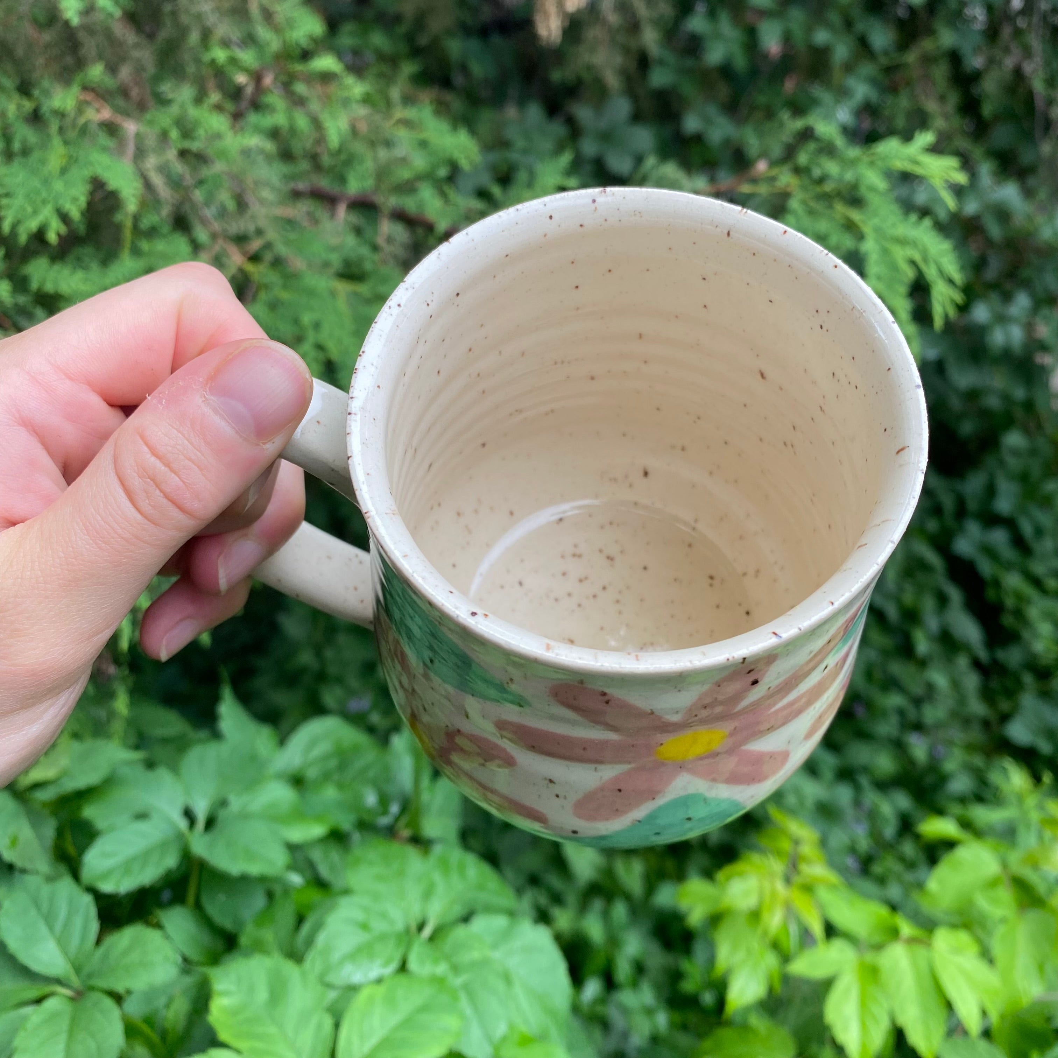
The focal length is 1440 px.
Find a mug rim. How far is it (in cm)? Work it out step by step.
Pixel: (591, 657)
Opposite edges: (350, 462), (926, 437)
Apparent span = √((926 - 350)² + (462 - 437)²) = 577 px
Physical span ≈ 8.3 cm
Distance = focal length · physical span / apparent span = 1440 · 8.3 / 577 = 20.7 cm
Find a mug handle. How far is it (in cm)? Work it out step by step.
Pixel: (311, 546)
Opposite edges: (317, 379), (326, 612)
Apparent span = √((326 - 317)² + (612 - 379)²) = 233 px
Physical span ≈ 4.1 cm
Distance = focal length · physical span / apparent span = 1440 · 4.1 / 233 = 25.3 cm
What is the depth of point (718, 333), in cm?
26.1
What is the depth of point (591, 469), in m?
0.31
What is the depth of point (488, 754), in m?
0.22
